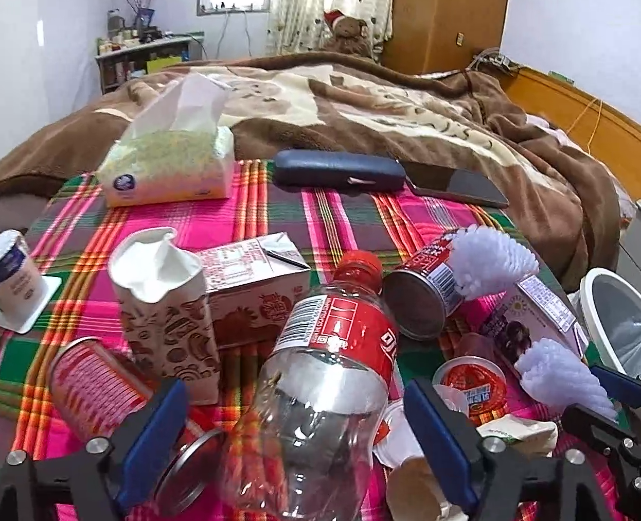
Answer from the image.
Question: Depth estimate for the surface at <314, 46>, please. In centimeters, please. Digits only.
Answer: 208.4

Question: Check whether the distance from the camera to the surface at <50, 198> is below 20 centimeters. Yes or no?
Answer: No.

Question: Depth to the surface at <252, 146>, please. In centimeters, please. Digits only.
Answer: 49.1

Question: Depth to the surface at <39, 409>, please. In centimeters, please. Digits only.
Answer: 11.9

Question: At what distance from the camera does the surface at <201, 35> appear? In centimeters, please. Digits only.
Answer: 187.8

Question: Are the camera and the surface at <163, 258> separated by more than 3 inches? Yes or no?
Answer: Yes.

